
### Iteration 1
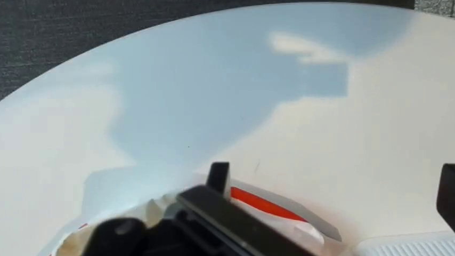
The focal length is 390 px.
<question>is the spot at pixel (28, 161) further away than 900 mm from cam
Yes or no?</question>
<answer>no</answer>

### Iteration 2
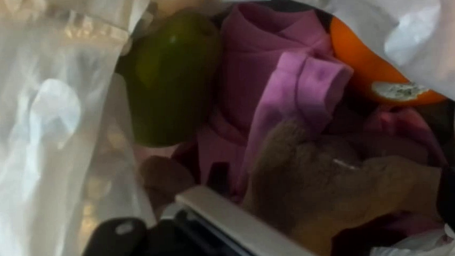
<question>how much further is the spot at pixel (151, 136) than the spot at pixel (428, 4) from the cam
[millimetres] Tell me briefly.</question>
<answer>About 57 mm further away.</answer>
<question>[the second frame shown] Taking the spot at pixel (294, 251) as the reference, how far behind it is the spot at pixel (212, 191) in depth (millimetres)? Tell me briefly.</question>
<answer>Just about 35 mm.</answer>
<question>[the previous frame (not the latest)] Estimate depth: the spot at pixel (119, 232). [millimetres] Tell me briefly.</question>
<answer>It's 103 mm away.</answer>
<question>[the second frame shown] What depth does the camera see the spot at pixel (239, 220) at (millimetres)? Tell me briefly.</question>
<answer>Its depth is about 102 mm.</answer>
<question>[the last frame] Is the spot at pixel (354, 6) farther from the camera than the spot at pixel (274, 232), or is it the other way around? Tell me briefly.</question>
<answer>The spot at pixel (354, 6) is deeper.</answer>
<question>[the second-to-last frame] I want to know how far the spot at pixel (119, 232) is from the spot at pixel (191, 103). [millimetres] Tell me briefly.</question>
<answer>It comes to 259 mm.</answer>
